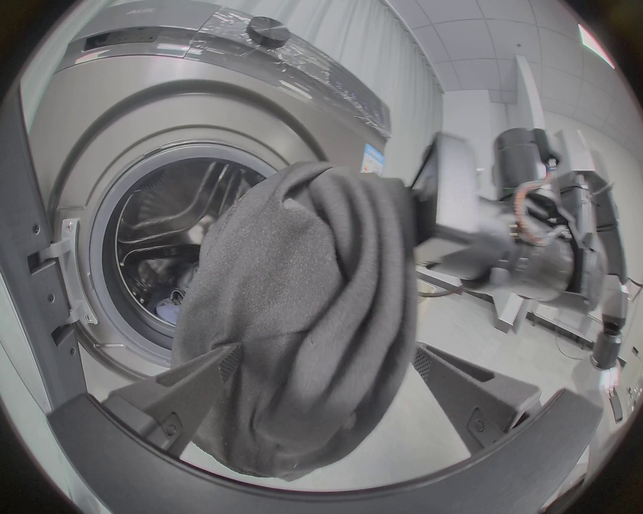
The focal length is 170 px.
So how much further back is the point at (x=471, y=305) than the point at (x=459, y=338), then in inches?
25.5
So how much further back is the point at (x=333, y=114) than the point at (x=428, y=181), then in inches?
6.3
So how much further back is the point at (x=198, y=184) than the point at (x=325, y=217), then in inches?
11.4
